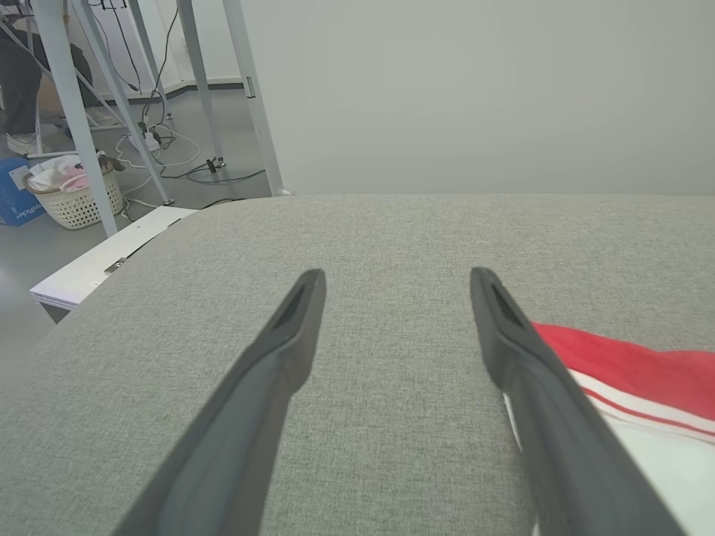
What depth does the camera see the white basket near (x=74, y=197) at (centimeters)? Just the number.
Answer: 119.1
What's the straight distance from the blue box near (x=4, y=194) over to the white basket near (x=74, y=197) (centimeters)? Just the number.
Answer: 33.9
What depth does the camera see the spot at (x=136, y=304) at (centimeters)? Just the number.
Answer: 32.4
